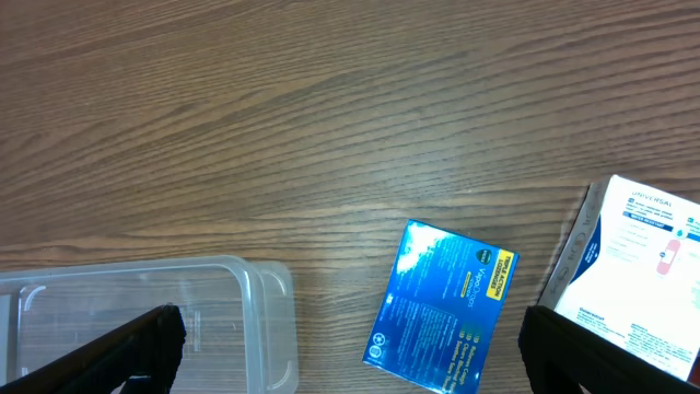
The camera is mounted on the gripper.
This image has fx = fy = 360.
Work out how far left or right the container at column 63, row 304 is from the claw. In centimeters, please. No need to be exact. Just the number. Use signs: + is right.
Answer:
-28
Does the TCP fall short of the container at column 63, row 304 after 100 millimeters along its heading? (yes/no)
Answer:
yes
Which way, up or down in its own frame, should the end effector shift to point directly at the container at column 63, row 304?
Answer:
down
